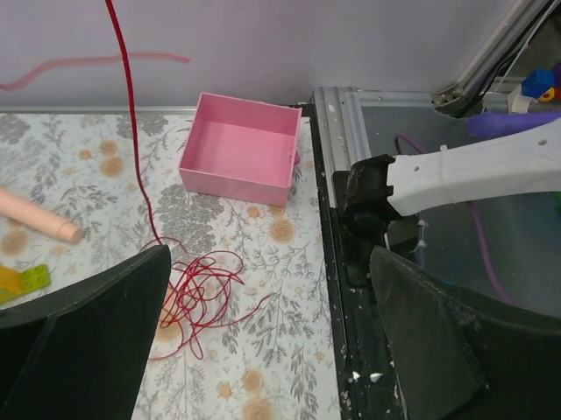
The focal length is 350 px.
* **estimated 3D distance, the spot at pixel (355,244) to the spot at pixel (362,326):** 124 millimeters
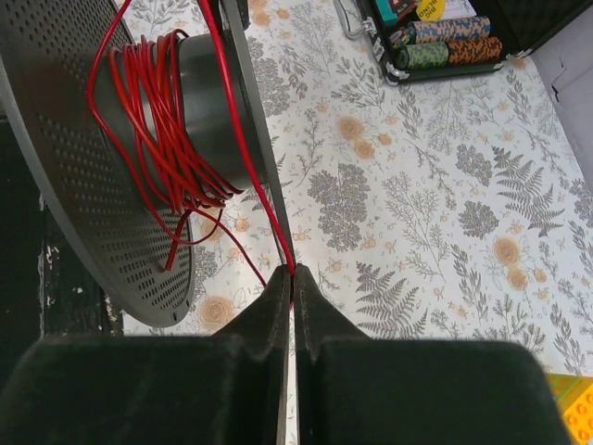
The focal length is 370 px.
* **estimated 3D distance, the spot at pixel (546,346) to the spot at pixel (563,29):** 507 millimeters
